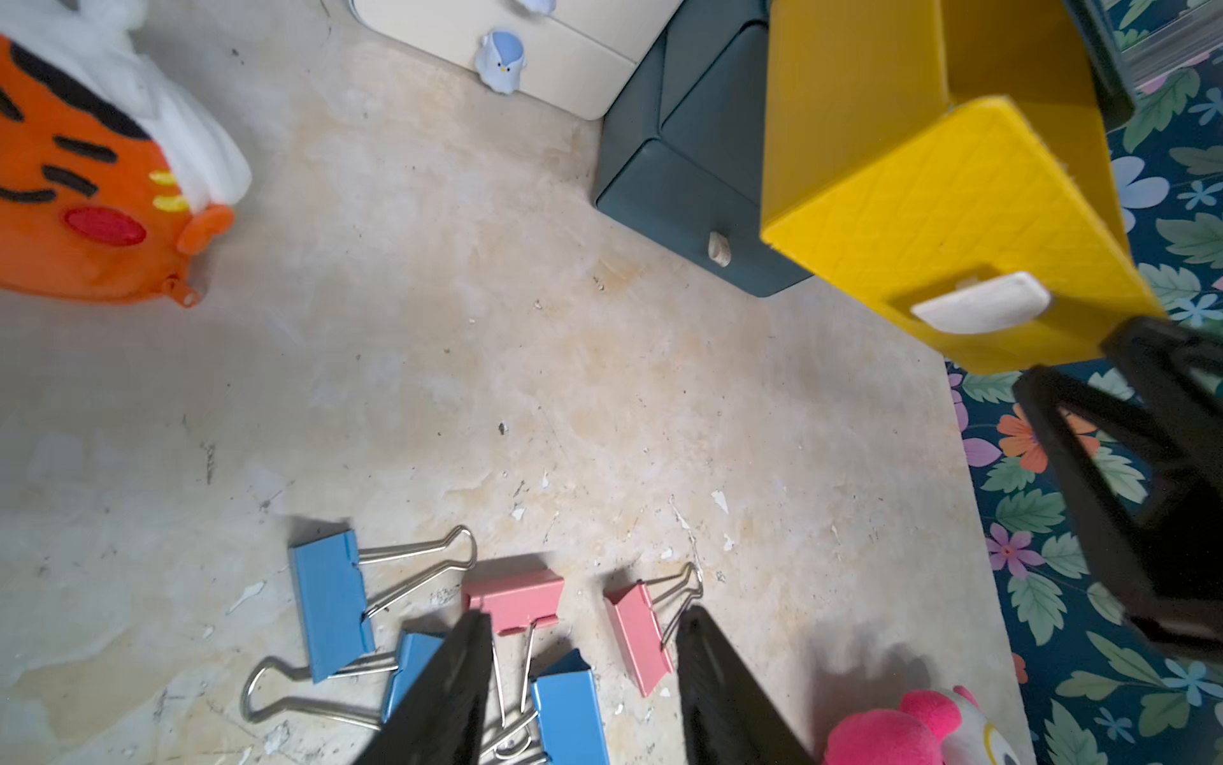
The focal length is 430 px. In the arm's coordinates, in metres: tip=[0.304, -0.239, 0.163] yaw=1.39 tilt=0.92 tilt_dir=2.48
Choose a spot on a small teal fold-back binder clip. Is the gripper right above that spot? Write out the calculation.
Small teal fold-back binder clip: at (328, 561)
Spot straight below the gripper: (442, 575)
Gap right in the image ≈ -0.051 m
Gap up in the image ≈ 0.008 m
Image right, in the arm's axes = (cos(yaw), sin(yaw)) = (cos(1.39), sin(1.39)) = (0.180, 0.984)
Image up, in the arm's axes = (-sin(yaw), cos(yaw)) = (-0.984, 0.180)
Move = gap right × image right + gap up × image up = -0.051 × (0.180, 0.984) + 0.008 × (-0.984, 0.180) = (-0.017, -0.049) m
New position = tip + move = (0.304, -0.239) + (-0.017, -0.049) = (0.287, -0.288) m
Length of the move = √((-0.017)² + (-0.049)²) = 0.052 m
Lined up (within 0.02 m)? 0.052 ≥ 0.02, so no
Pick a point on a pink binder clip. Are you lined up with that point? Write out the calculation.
Pink binder clip: at (630, 604)
Spot straight below the gripper: (442, 575)
Gap right in the image ≈ 0.106 m
Gap up in the image ≈ -0.018 m
Image right, in the arm's axes = (cos(yaw), sin(yaw)) = (cos(1.39), sin(1.39)) = (0.180, 0.984)
Image up, in the arm's axes = (-sin(yaw), cos(yaw)) = (-0.984, 0.180)
Move = gap right × image right + gap up × image up = 0.106 × (0.180, 0.984) + (-0.018) × (-0.984, 0.180) = (0.037, 0.101) m
New position = tip + move = (0.304, -0.239) + (0.037, 0.101) = (0.341, -0.138) m
Length of the move = √(0.037² + 0.101²) = 0.108 m
Lined up (within 0.02 m)? 0.108 ≥ 0.02, so no
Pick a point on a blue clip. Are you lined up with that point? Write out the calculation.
Blue clip: at (567, 702)
Spot straight below the gripper: (442, 575)
Gap right in the image ≈ 0.064 m
Gap up in the image ≈ -0.059 m
Image right, in the arm's axes = (cos(yaw), sin(yaw)) = (cos(1.39), sin(1.39)) = (0.180, 0.984)
Image up, in the arm's axes = (-sin(yaw), cos(yaw)) = (-0.984, 0.180)
Move = gap right × image right + gap up × image up = 0.064 × (0.180, 0.984) + (-0.059) × (-0.984, 0.180) = (0.070, 0.052) m
New position = tip + move = (0.304, -0.239) + (0.070, 0.052) = (0.374, -0.187) m
Length of the move = √(0.070² + 0.052²) = 0.087 m
Lined up (within 0.02 m)? 0.087 ≥ 0.02, so no
